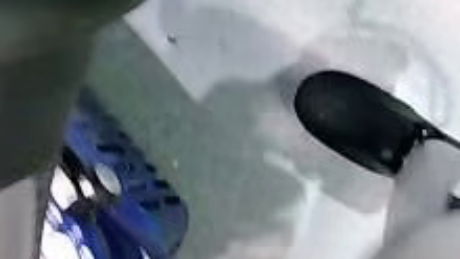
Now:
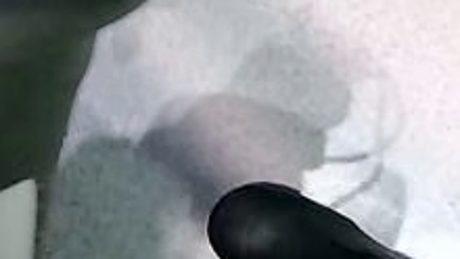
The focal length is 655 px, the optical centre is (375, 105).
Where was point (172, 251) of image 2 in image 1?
[263, 133]
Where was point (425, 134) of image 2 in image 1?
out of view
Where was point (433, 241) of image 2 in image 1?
out of view
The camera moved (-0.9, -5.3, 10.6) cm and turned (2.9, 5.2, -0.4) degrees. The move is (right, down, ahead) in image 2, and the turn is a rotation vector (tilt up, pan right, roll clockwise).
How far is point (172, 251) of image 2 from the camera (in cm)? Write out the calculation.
In image 1: (263, 133)
Lens distortion: small
Without the rotation = (263, 133) rotated by (-2.9, -5.2, 0.4) degrees = (200, 166)
Disparity in y = 166 - 251 = -85 px
Pixels from centre = 166 - 105 = 61 px
Depth = (focal length * move down - pixels from centre * move ahead) / disparity = (655 * (-5.3) - 61 * 10.6) / (-85) = (-3471.5 - 646.6) / (-85) = -4118.1 / (-85) = 48.4 cm
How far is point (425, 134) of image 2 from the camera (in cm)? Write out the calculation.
In image 1: out of view, so can't triangulate
Depth by eye: about 52.1 cm
